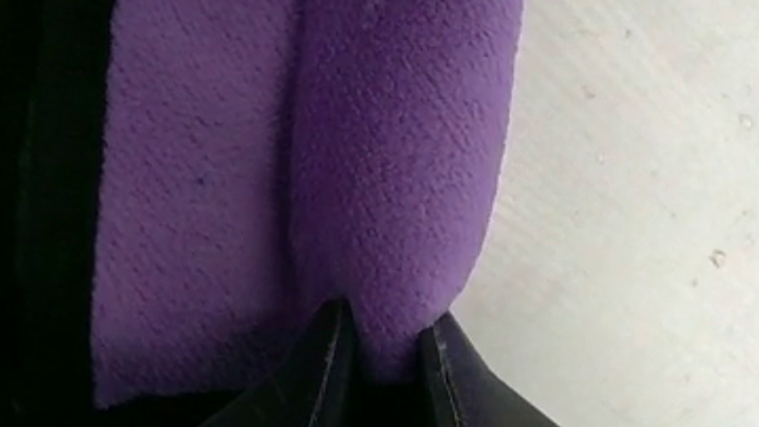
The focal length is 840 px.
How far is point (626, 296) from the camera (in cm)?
20.1
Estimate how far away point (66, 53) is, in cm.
14.5
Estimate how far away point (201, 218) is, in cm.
14.8
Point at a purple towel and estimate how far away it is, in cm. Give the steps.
Pixel: (316, 26)
Edges: (112, 42), (508, 94)
Apparent size = √((508 - 112)² + (94 - 42)²) = 399 px
True size ≈ 7.0 cm
Distance from the camera = focal length × true size / apparent size = 840 × 7.0 / 399 = 14.7 cm
